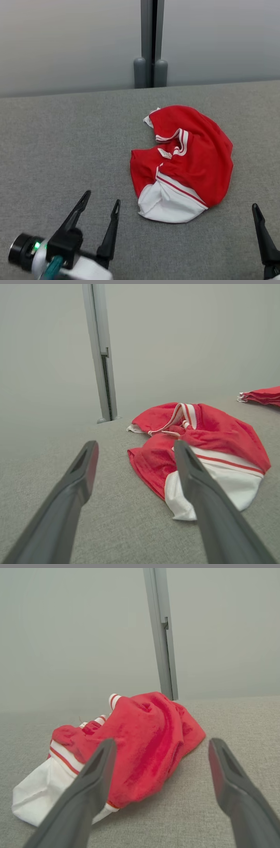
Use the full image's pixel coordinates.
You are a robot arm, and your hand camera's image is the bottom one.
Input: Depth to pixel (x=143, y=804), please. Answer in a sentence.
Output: The camera depth at pixel (x=143, y=804) is 21.9 cm.
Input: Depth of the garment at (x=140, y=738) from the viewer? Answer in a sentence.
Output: As far as I can tell, the garment at (x=140, y=738) is 22.8 cm from the camera.
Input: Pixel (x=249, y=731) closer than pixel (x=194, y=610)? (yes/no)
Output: Yes.
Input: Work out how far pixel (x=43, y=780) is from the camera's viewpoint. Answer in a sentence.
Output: Seen from the camera, pixel (x=43, y=780) lies at a depth of 23.7 cm.
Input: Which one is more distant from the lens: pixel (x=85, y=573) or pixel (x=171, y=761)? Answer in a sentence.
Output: In terms of distance to the camera, between pixel (x=85, y=573) and pixel (x=171, y=761) the larger belongs to pixel (x=85, y=573).
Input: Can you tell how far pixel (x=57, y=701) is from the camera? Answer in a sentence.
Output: The distance between the lens and pixel (x=57, y=701) is 91.9 cm.
